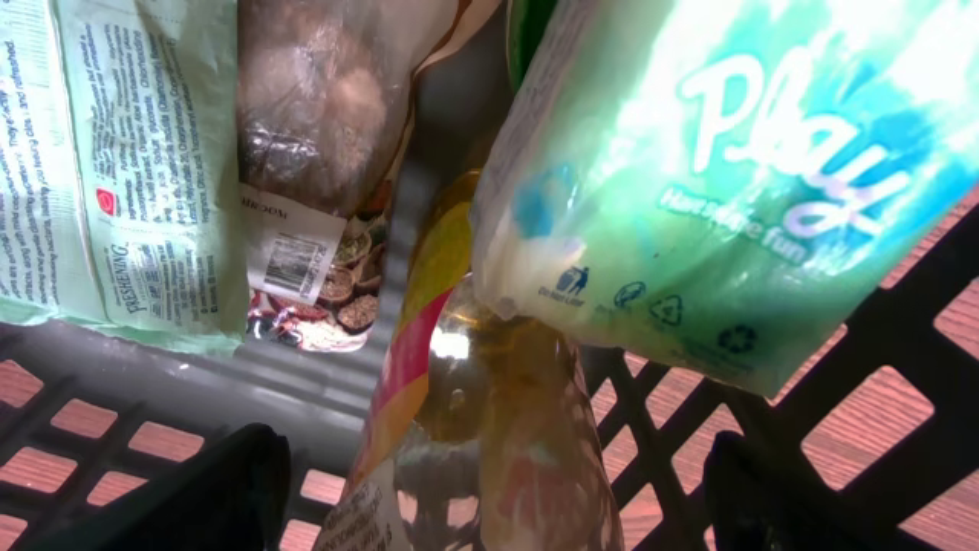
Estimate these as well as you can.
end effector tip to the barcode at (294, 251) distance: 3.6 inches.
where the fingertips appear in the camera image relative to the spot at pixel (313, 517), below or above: Above.
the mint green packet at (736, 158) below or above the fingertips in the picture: Above.
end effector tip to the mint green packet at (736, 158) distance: 2.7 inches.
